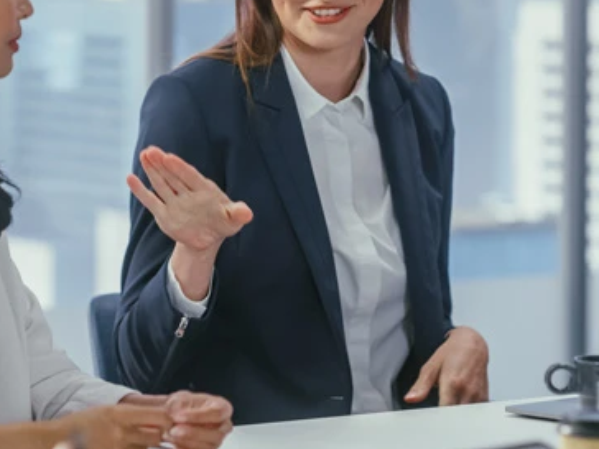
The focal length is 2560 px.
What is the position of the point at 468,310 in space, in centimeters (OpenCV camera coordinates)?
(57, 29, 858)

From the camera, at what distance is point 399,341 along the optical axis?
4.85 m

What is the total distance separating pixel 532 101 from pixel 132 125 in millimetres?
1633

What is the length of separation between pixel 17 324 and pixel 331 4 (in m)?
1.09

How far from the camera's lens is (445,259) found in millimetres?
5154

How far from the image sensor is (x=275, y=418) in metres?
4.68

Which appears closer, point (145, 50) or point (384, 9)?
point (384, 9)

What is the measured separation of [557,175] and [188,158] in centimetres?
419

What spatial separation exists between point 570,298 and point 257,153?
4201 millimetres

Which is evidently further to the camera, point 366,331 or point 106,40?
point 106,40

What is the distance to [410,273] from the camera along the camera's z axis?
4.83m

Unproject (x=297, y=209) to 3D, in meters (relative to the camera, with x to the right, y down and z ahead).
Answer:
(0.00, -0.03, 4.69)

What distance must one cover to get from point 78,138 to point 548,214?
1.94 m

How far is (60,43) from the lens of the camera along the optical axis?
745 centimetres

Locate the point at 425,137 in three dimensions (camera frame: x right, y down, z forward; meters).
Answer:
(0.25, -0.18, 5.15)

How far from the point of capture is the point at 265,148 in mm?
4729

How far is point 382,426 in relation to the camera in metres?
4.02

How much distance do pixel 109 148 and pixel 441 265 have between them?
8.75 ft

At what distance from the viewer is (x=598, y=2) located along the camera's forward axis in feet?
28.4

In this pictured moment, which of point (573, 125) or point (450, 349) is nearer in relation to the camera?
point (450, 349)

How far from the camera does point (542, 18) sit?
28.2 feet
